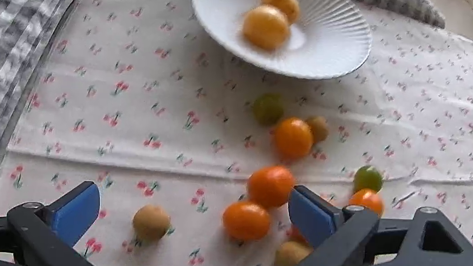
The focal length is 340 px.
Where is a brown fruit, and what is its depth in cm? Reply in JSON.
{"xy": [265, 26], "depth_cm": 33.3}
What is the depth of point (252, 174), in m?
0.251
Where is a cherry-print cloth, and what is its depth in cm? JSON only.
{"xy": [140, 106], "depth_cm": 30.6}
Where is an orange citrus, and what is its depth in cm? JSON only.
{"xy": [245, 220], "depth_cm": 22.6}
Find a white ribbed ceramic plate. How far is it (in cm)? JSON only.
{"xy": [330, 39], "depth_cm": 36.5}
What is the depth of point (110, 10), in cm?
38.5
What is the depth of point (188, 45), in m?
0.361
